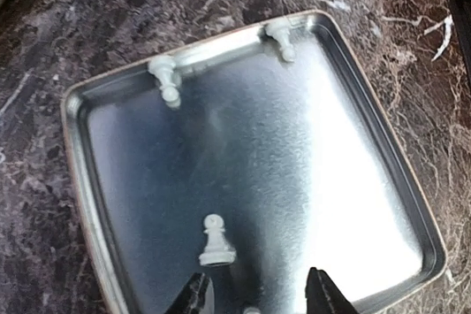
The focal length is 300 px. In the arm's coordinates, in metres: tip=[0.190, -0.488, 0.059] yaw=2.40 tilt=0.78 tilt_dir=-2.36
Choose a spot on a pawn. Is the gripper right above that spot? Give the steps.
Pawn: at (218, 253)
Where the gripper would land: (255, 269)
Offset right in the picture ≈ -0.018 m
Offset up in the picture ≈ 0.008 m
Picture right, in the arm's axes = (cos(yaw), sin(yaw)) = (cos(2.40), sin(2.40)) = (-0.737, 0.675)
Picture up, in the arm's axes = (-sin(yaw), cos(yaw)) = (-0.675, -0.737)
Move = offset right * picture right + offset up * picture up = -0.018 * (-0.737, 0.675) + 0.008 * (-0.675, -0.737) = (0.008, -0.018) m
New position = tip + move = (0.190, -0.488) + (0.008, -0.018) = (0.198, -0.506) m
Distance to move = sqrt(0.008^2 + (-0.018)^2) = 0.01970 m
Lined up (within 0.02 m)? 0.01970 < 0.02, so yes
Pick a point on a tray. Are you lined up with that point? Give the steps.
Tray: at (275, 145)
Where the gripper would land: (255, 269)
Offset right in the picture ≈ 0.011 m
Offset up in the picture ≈ 0.063 m
Picture right, in the arm's axes = (cos(yaw), sin(yaw)) = (cos(2.40), sin(2.40)) = (-0.737, 0.675)
Picture up, in the arm's axes = (-sin(yaw), cos(yaw)) = (-0.675, -0.737)
Move = offset right * picture right + offset up * picture up = 0.011 * (-0.737, 0.675) + 0.063 * (-0.675, -0.737) = (-0.051, -0.039) m
New position = tip + move = (0.190, -0.488) + (-0.051, -0.039) = (0.139, -0.527) m
Distance to move = sqrt((-0.051)^2 + (-0.039)^2) = 0.064 m
Lined up (within 0.02 m)? 0.064 >= 0.02, so no
